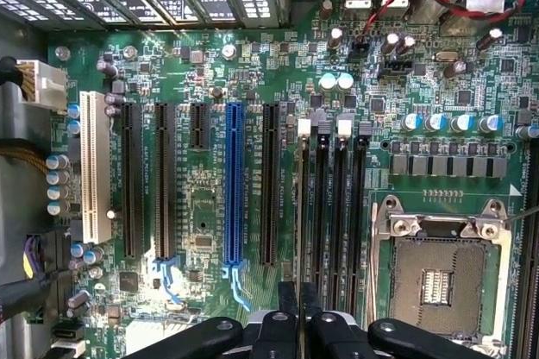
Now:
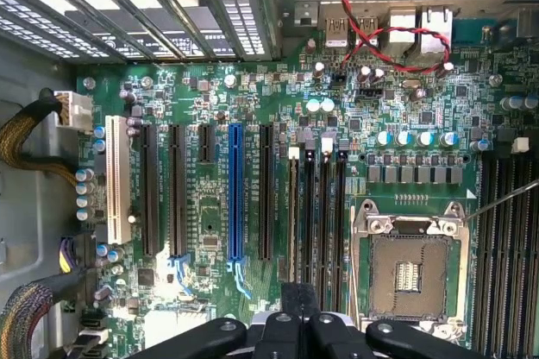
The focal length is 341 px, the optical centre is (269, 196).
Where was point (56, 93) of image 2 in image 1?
[19, 62]
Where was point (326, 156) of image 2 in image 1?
[343, 142]
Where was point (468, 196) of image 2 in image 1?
[512, 193]
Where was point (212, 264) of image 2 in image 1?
[206, 268]
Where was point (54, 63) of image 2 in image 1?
[19, 27]
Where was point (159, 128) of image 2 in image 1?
[144, 107]
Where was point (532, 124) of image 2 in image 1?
out of view
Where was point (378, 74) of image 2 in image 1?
[407, 43]
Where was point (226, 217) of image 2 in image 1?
[222, 214]
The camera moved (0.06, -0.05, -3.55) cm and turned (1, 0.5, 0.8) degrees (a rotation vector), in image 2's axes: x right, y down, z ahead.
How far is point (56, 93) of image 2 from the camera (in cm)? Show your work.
Match in image 1: (19, 62)
Lens distortion: small
Corrected for the turn = (19, 62) rotated by (-1, -0.5, -0.8) degrees = (14, 71)
Shift in x = 14 - 56 = -42 px
Pixels from centre = 14 - 269 = -255 px
Depth = (focal length * move right - pixels from centre * move ahead) / shift = (341 * 0.06 - (-255) * (-3.55)) / (-42) = (20.46 - 905.25) / (-42) = -884.79 / (-42) = 21.1 cm
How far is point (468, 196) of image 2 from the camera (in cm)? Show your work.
Match in image 1: (512, 193)
Lens distortion: small
Corrected for the turn = (512, 193) rotated by (-1, -0.5, -0.8) degrees = (507, 196)
Shift in x = 507 - 468 = 39 px
Pixels from centre = 507 - 269 = 238 px
Depth = (focal length * move right - pixels from centre * move ahead) / shift = (341 * 0.06 - 238 * (-3.55)) / 39 = (20.46 - (-844.9)) / 39 = 865.36 / 39 = 22.2 cm
